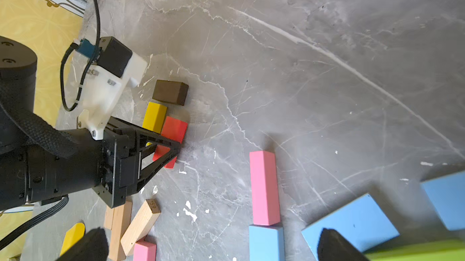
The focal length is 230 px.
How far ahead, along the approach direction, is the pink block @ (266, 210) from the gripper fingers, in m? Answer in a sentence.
Measured along the approach axis, the fingertips are short of the pink block @ (266, 210) by 0.078 meters.
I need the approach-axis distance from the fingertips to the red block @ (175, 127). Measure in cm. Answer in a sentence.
The fingertips would come level with the red block @ (175, 127) after a forward move of 20.1 centimeters.
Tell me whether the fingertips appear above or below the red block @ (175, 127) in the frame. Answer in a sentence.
The fingertips appear below the red block @ (175, 127) in the frame.
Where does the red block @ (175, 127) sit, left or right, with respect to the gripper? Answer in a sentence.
The side of the gripper that the red block @ (175, 127) is on is the left.
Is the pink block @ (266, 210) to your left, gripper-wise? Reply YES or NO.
NO
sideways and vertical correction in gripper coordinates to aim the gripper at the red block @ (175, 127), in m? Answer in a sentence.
It's 0.045 meters left and 0.065 meters down in the gripper's frame.
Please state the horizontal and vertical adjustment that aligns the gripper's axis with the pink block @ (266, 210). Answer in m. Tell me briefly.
The gripper should go 0.050 meters right and 0.071 meters down.
